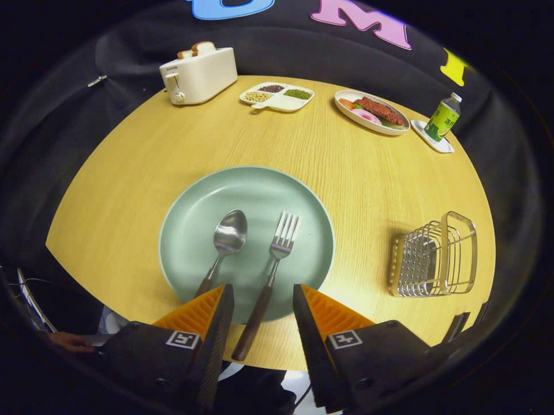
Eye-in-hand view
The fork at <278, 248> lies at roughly 8 inches from the camera.
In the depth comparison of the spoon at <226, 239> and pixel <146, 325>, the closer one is pixel <146, 325>.
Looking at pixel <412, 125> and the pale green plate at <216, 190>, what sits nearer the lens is the pale green plate at <216, 190>.
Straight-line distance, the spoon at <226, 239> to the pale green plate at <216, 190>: 3 inches.
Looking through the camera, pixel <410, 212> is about 10 inches away.
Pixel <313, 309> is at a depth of 4 inches.
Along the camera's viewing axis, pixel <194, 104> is 15 inches out.
